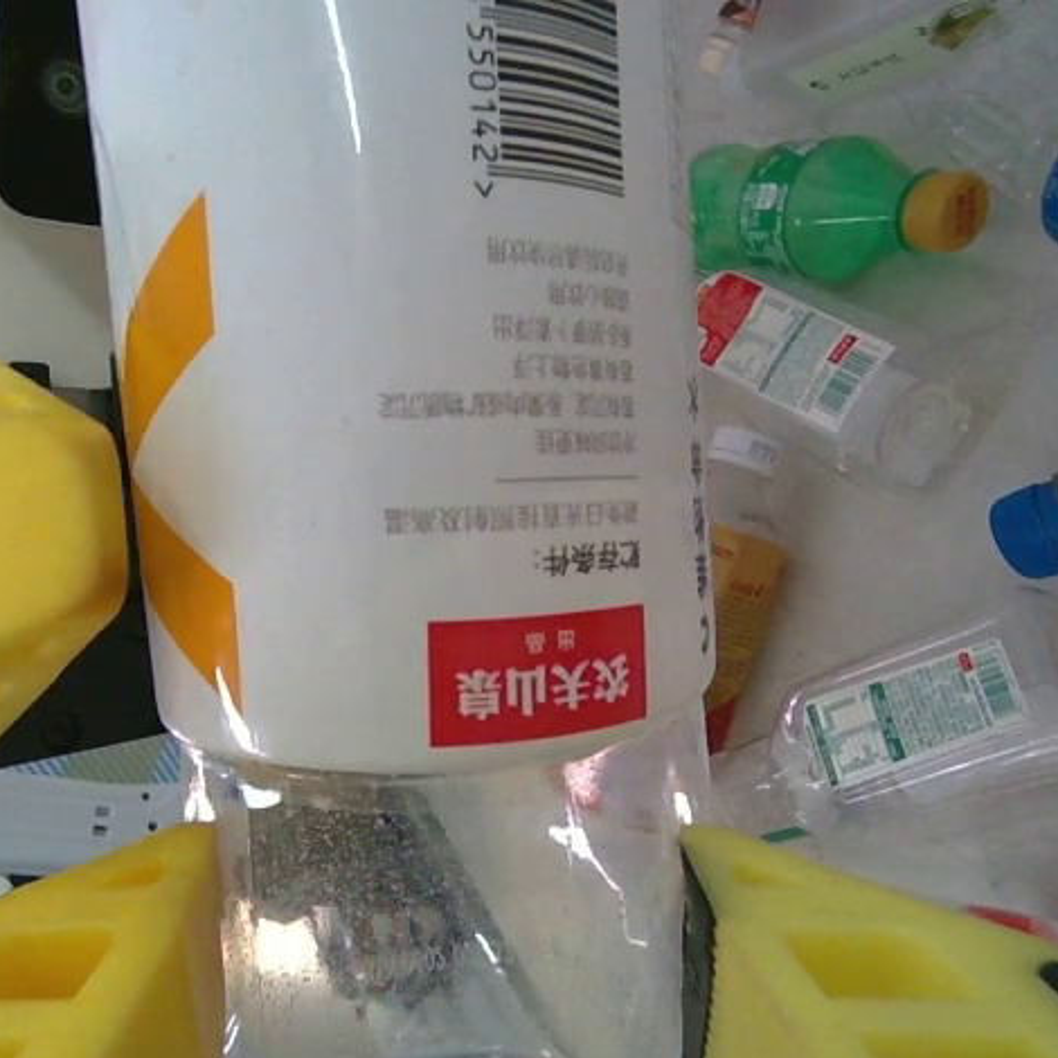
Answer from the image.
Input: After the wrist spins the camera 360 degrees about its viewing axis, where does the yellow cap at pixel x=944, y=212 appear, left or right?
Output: right
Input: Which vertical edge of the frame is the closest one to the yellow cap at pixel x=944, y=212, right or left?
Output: right
